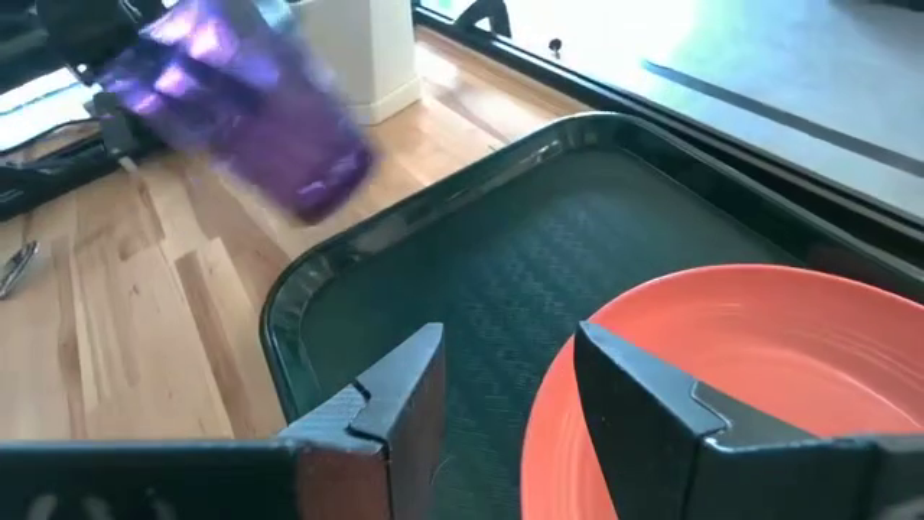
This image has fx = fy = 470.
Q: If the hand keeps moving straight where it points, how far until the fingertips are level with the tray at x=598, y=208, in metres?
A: 0.276 m
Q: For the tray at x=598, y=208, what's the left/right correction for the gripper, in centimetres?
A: right 9.2 cm
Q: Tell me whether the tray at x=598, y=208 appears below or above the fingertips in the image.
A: above
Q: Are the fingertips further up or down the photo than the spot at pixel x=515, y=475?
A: up
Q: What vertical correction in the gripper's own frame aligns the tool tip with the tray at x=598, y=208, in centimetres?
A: down 3.8 cm
